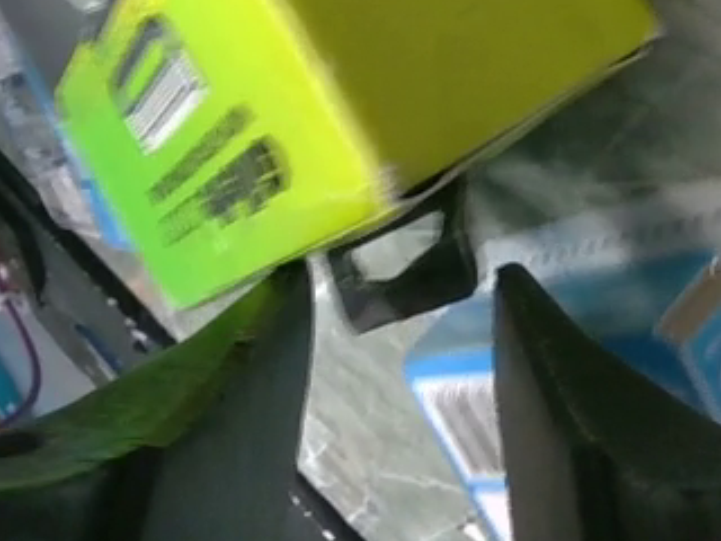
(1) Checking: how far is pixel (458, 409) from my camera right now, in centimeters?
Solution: 18.1 centimeters.
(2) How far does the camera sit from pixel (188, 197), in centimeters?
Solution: 14.8 centimeters.
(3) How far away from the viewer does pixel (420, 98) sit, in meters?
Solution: 0.101 meters.
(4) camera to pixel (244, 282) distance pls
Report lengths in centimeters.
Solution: 15.1 centimeters.
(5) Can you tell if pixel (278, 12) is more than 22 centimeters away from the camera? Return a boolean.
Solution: False
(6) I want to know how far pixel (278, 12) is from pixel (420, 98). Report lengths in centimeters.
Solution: 1.9 centimeters.
